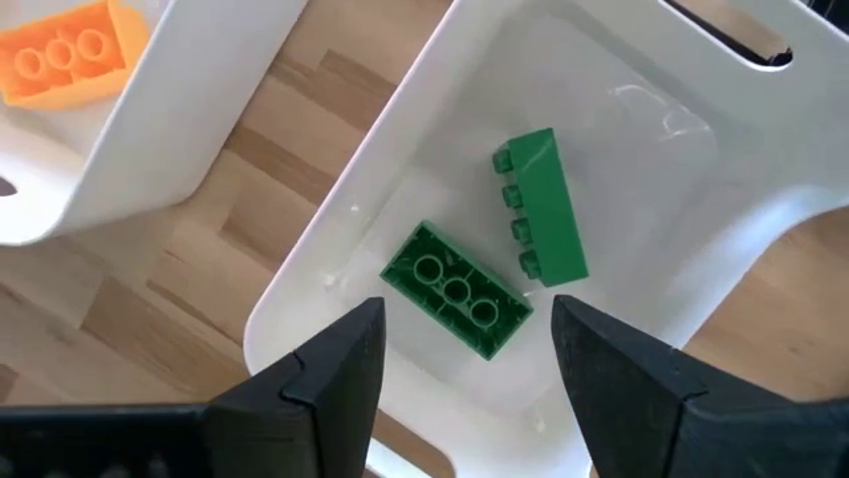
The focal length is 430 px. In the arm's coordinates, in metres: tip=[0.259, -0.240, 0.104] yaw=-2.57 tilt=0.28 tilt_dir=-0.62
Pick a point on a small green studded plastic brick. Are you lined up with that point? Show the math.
Small green studded plastic brick: pixel (434, 274)
Spot straight below the gripper: (477, 260)
Offset right in the image ≈ -0.020 m
Offset up in the image ≈ -0.007 m
Image right, in the arm's axes = (cos(yaw), sin(yaw)) = (cos(-2.57), sin(-2.57)) = (-0.841, -0.541)
Image up, in the arm's axes = (-sin(yaw), cos(yaw)) = (0.541, -0.841)
Move = offset right * image right + offset up * image up = -0.020 * (-0.841, -0.541) + (-0.007) * (0.541, -0.841) = (0.013, 0.017) m
Target = tip + move = (0.259, -0.240) + (0.013, 0.017) = (0.272, -0.223) m
Length of the move = sqrt(0.013^2 + 0.017^2) = 0.021 m
Lined up (within 0.02 m)? 0.021 >= 0.02, so no
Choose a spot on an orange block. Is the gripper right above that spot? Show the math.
Orange block: pixel (69, 55)
Spot straight below the gripper: (477, 260)
Offset right in the image ≈ -0.189 m
Offset up in the image ≈ 0.094 m
Image right, in the arm's axes = (cos(yaw), sin(yaw)) = (cos(-2.57), sin(-2.57)) = (-0.841, -0.541)
Image up, in the arm's axes = (-sin(yaw), cos(yaw)) = (0.541, -0.841)
Move = offset right * image right + offset up * image up = -0.189 * (-0.841, -0.541) + 0.094 * (0.541, -0.841) = (0.210, 0.023) m
Target = tip + move = (0.259, -0.240) + (0.210, 0.023) = (0.469, -0.217) m
Length of the move = sqrt(0.210^2 + 0.023^2) = 0.211 m
Lined up (within 0.02 m)? 0.211 >= 0.02, so no
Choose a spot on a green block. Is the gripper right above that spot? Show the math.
Green block: pixel (525, 159)
Spot straight below the gripper: (477, 260)
Offset right in the image ≈ 0.021 m
Offset up in the image ≈ 0.045 m
Image right, in the arm's axes = (cos(yaw), sin(yaw)) = (cos(-2.57), sin(-2.57)) = (-0.841, -0.541)
Image up, in the arm's axes = (-sin(yaw), cos(yaw)) = (0.541, -0.841)
Move = offset right * image right + offset up * image up = 0.021 * (-0.841, -0.541) + 0.045 * (0.541, -0.841) = (0.007, -0.049) m
Target = tip + move = (0.259, -0.240) + (0.007, -0.049) = (0.266, -0.289) m
Length of the move = sqrt(0.007^2 + (-0.049)^2) = 0.049 m
Lined up (within 0.02 m)? 0.049 >= 0.02, so no
